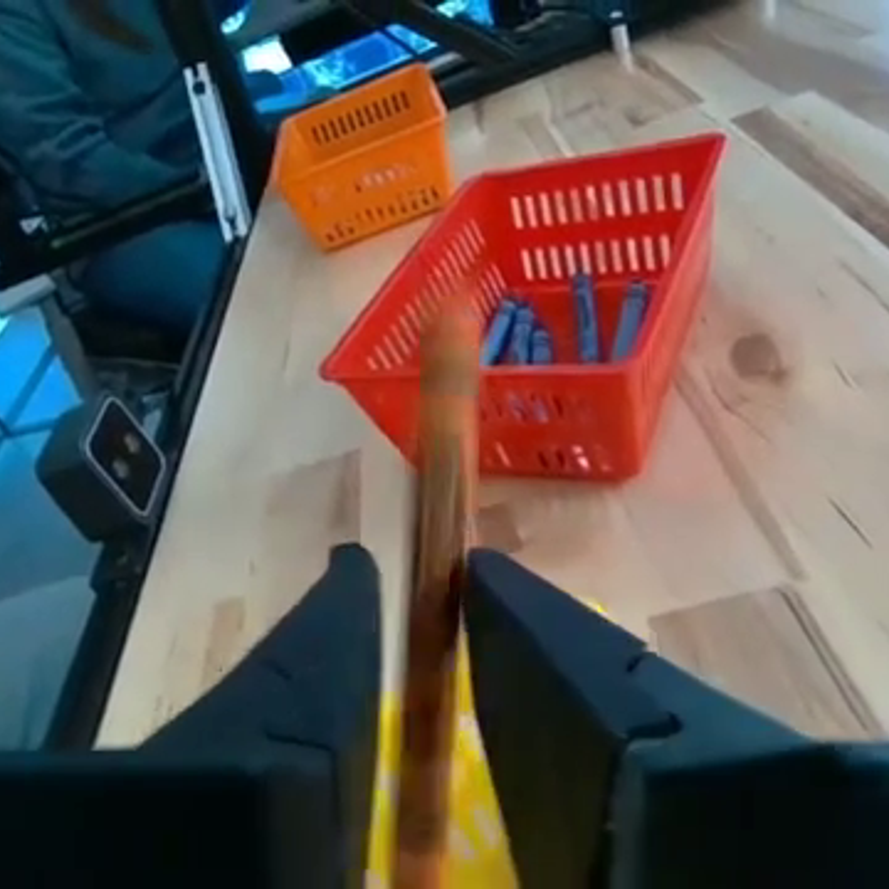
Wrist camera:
### How far left/right must the TCP travel to sit in line with the red basket at (x=601, y=218)?
9.5 cm right.

### camera image wise should i go up or down to be aiming at the red basket at (x=601, y=218)
Up.

### distance from camera to the red basket at (x=601, y=218)?
~34.7 cm.

